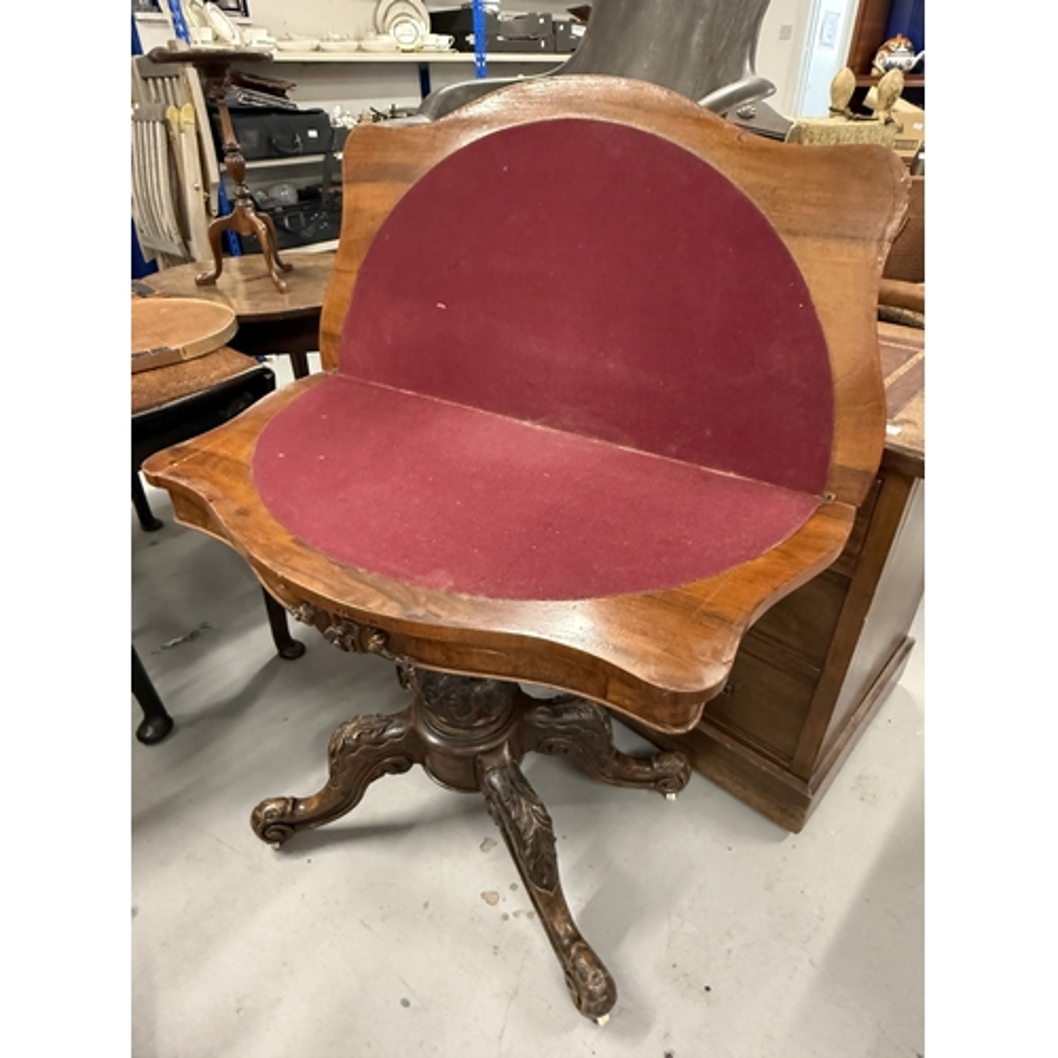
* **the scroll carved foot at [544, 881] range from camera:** 118.7 centimetres
